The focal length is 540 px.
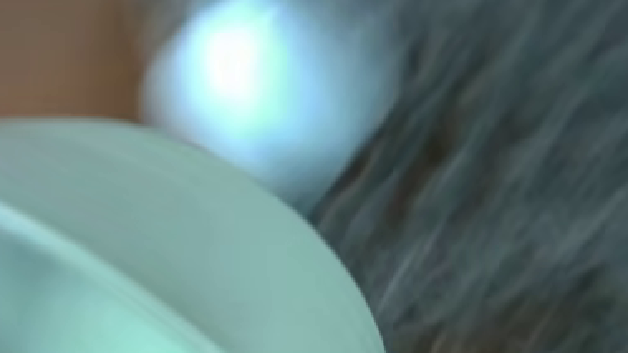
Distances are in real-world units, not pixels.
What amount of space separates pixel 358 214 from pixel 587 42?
209 millimetres

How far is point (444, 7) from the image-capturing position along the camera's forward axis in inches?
15.28

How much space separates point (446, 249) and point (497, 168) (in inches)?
2.54

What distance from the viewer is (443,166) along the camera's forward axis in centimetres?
33.4

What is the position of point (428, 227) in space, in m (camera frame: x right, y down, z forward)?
(0.070, 0.031, 0.318)

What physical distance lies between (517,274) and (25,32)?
36.4cm

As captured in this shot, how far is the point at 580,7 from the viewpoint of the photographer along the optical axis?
38.0 cm

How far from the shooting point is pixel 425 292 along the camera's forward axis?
0.993ft

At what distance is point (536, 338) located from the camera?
0.286m

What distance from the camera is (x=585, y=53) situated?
0.363 meters

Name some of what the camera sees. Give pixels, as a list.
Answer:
- mint bowl (111, 340)

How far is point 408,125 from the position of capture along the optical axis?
13.73 inches

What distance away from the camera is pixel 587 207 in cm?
31.6

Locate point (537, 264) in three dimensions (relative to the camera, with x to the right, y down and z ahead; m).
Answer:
(0.134, 0.052, 0.304)

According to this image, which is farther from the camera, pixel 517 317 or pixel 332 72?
pixel 332 72

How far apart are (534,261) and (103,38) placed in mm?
340

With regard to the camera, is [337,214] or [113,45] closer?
[337,214]
